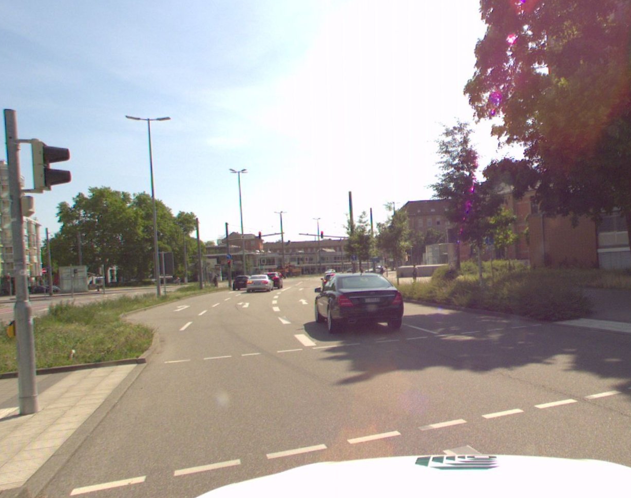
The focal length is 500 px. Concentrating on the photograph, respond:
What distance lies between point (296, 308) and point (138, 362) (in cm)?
1338

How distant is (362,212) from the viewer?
134 ft

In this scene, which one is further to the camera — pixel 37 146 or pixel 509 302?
pixel 509 302

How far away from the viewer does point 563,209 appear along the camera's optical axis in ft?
72.8

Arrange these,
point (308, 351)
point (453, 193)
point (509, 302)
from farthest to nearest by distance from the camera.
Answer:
point (453, 193)
point (509, 302)
point (308, 351)

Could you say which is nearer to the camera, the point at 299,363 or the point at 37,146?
the point at 37,146

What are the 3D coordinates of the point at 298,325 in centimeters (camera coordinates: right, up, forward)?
(-38, -225, 1524)

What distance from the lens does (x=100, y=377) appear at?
8810 millimetres

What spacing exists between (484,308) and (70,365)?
11.3 meters

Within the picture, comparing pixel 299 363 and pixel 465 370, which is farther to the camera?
pixel 299 363

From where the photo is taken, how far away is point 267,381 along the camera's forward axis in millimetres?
7385

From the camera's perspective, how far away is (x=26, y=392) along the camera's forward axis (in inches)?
317

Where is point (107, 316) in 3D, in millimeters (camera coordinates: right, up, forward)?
(-7226, -2495, 20941)

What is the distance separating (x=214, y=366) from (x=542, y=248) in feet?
112

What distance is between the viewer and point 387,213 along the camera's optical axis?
2945 centimetres

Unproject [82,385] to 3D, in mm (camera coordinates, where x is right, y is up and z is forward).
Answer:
(-3187, -1957, 8270)

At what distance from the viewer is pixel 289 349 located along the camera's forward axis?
34.3ft

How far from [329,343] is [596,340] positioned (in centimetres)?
554

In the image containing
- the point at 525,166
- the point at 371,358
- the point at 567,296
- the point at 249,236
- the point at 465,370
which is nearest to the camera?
the point at 465,370

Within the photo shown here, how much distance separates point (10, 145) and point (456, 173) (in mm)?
12879

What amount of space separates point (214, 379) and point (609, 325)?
8280 mm

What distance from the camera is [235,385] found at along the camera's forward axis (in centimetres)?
740

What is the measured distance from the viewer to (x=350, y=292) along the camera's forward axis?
39.0 feet
